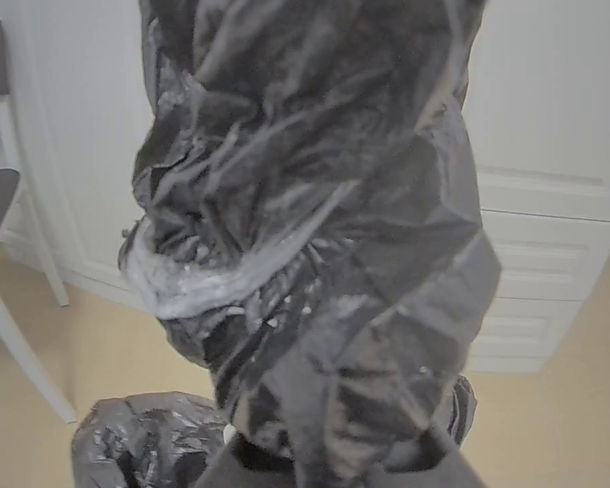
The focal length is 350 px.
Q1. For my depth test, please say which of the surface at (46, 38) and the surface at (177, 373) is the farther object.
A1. The surface at (177, 373).

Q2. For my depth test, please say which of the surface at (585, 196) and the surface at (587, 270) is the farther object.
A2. The surface at (587, 270).

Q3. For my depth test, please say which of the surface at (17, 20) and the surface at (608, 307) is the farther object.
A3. The surface at (608, 307).

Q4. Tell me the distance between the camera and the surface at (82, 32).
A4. 488 mm.

